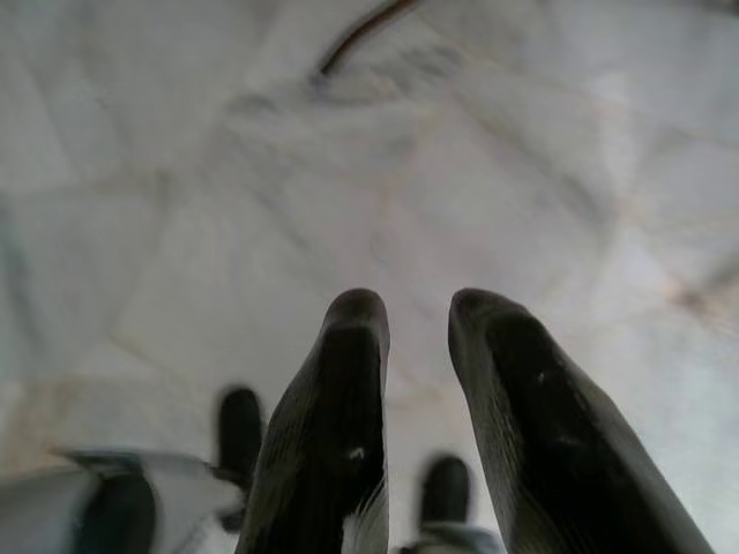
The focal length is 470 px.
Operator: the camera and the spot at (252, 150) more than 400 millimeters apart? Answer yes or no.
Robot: Yes
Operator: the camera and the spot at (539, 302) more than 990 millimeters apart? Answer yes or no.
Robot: No
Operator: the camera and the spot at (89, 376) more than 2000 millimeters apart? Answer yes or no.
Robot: No
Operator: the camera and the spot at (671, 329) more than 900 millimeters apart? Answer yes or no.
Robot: No
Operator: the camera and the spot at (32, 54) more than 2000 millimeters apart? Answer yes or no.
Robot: No
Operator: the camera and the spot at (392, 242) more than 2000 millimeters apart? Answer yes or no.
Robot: No
